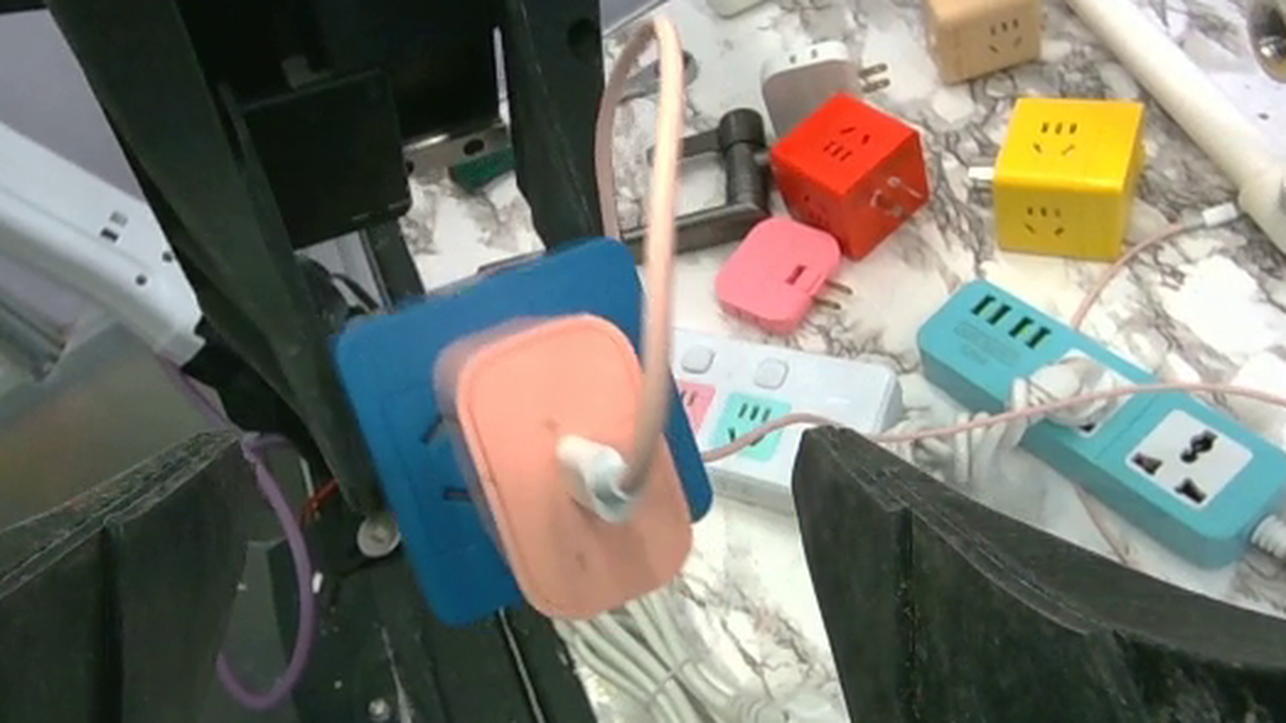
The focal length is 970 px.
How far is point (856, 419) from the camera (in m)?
0.464
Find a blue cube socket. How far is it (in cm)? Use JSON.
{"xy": [389, 352], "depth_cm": 17.5}
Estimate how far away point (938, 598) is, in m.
0.095
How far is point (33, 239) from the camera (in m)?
0.469
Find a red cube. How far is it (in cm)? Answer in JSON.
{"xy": [847, 168], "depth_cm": 51.7}
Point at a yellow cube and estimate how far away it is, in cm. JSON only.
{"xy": [1065, 173], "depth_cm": 46.3}
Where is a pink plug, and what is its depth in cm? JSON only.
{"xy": [778, 271], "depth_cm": 55.0}
